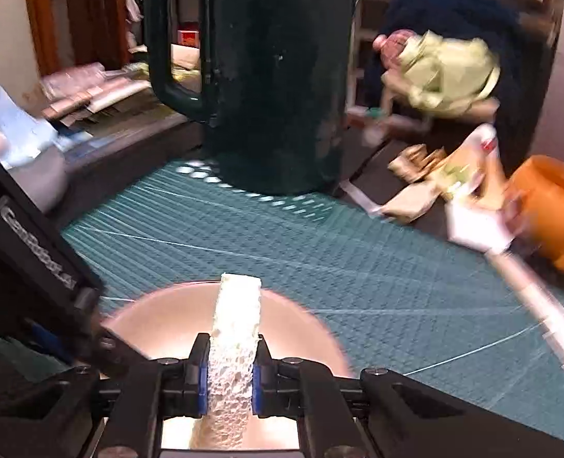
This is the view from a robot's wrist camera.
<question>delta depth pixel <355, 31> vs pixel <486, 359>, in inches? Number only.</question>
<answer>3.7</answer>
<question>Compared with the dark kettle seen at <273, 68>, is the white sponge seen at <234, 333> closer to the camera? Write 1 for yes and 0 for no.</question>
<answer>1</answer>
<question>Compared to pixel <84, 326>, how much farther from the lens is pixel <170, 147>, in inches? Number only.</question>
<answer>13.3</answer>
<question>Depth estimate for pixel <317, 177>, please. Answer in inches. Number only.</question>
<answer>14.8</answer>
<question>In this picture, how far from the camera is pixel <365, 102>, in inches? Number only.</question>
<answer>48.2</answer>
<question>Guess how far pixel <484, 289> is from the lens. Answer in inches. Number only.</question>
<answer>11.3</answer>
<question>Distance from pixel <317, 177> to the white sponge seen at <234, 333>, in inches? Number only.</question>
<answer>11.0</answer>
